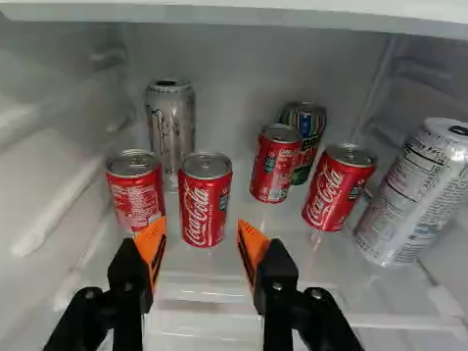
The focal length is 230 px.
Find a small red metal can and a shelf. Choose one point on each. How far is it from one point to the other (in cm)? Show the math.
Small red metal can: pixel (204, 203), depth ≈ 23.6 cm
Shelf: pixel (203, 263), depth ≈ 26.8 cm
Offset in the image plane ≈ 7.0 cm
Depth offset = 26.8 − 23.6 = 3.2 cm
Straight-line distance = √(offset in the image plane² + depth offset²) = √(7.0² + 3.2²) = 7.7 cm
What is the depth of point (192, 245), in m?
0.28
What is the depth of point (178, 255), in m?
0.28
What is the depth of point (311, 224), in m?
0.31
